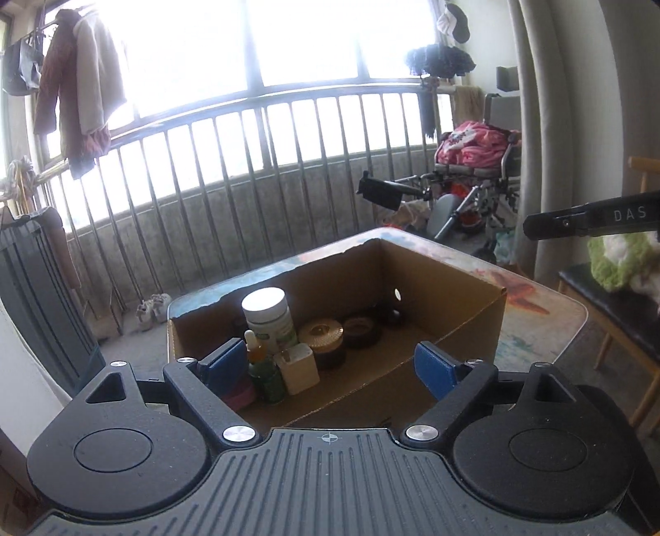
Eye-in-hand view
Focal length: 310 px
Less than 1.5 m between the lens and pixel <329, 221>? No
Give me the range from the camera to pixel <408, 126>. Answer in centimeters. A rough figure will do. About 186 cm
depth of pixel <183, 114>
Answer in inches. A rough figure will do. About 58 in
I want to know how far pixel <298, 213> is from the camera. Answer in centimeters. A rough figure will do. About 188 cm
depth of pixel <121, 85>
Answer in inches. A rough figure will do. About 37 in
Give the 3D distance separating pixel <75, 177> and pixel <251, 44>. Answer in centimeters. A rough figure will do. About 134 cm
